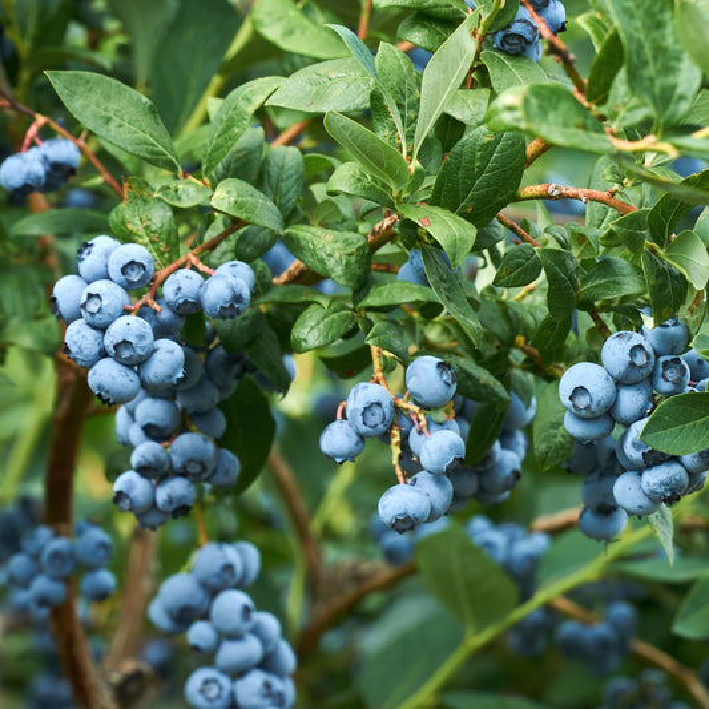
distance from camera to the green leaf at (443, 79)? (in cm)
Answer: 44 cm from the camera.
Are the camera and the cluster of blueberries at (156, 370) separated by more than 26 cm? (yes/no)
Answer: Yes.
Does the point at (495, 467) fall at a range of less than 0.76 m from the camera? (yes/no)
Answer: Yes.
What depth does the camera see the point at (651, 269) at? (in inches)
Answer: It's roughly 17 in from the lens.
